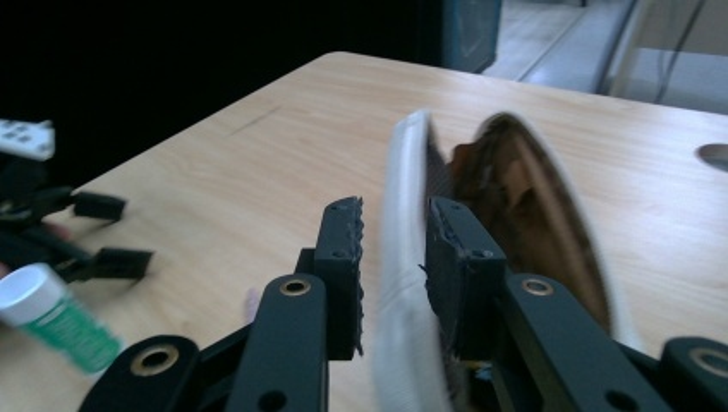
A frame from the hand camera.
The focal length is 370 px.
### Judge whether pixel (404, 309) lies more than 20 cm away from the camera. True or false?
false

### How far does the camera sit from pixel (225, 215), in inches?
13.8 in.

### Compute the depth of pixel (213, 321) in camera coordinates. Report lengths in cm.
Roughly 26.5 cm from the viewpoint.

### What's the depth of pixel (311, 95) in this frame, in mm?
About 528 mm from the camera.

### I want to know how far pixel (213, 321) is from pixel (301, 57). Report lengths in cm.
That's roughly 127.5 cm.

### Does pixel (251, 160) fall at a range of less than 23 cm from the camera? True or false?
false

